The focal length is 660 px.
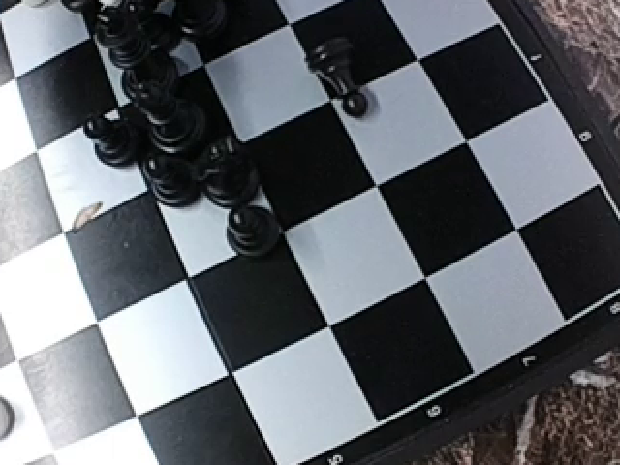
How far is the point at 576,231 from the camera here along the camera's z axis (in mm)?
192

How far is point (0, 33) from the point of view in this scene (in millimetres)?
225

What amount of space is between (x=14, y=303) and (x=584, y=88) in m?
0.199

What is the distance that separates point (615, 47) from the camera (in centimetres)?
22.0

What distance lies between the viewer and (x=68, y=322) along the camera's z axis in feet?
0.653

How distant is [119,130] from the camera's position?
0.656 ft

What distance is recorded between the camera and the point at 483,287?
0.191 m

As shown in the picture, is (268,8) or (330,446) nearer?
(330,446)

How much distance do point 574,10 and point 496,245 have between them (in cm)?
10.1

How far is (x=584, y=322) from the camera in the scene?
0.610ft

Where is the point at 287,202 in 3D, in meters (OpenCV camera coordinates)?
(-0.007, -0.009, 0.201)

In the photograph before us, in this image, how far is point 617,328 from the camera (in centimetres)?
18.5

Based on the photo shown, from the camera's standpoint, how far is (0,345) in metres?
0.200

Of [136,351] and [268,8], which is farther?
[268,8]

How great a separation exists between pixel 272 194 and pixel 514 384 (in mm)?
92

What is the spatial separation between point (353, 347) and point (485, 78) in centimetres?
9.4

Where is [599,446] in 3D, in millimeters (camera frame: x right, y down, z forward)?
(92, 70, 193)

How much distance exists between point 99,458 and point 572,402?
148 mm

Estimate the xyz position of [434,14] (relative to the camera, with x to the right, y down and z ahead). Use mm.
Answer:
(41, -72, 210)

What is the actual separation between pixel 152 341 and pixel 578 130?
148 millimetres

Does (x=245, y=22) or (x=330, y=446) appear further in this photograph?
(x=245, y=22)
